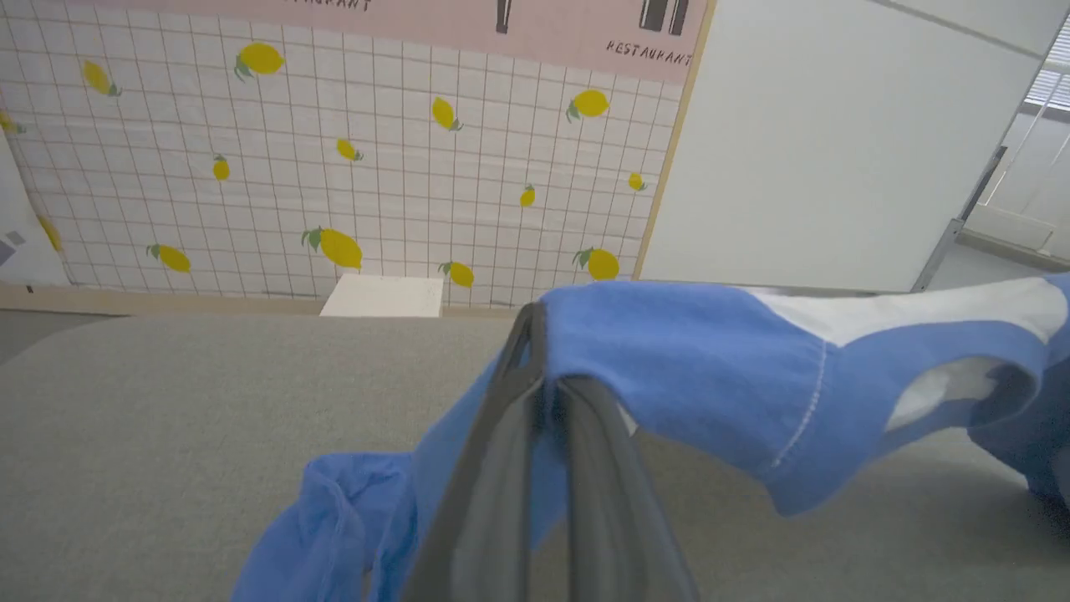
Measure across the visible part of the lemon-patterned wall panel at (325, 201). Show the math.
True size: about 53.5 cm
Opposite edges: (316, 297), (342, 33)
Apparent size = sqrt((342 - 316)^2 + (297 - 33)^2) = 265 px
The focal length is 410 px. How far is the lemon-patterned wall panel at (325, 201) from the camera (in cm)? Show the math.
Distance = focal length * true size / apparent size = 410 * 53.5 / 265 = 82.8 cm
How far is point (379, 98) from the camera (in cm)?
73.6
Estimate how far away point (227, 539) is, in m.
0.216
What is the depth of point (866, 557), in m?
0.253
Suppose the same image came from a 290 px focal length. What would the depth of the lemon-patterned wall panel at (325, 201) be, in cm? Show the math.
Distance = focal length * true size / apparent size = 290 * 53.5 / 265 = 58.5 cm
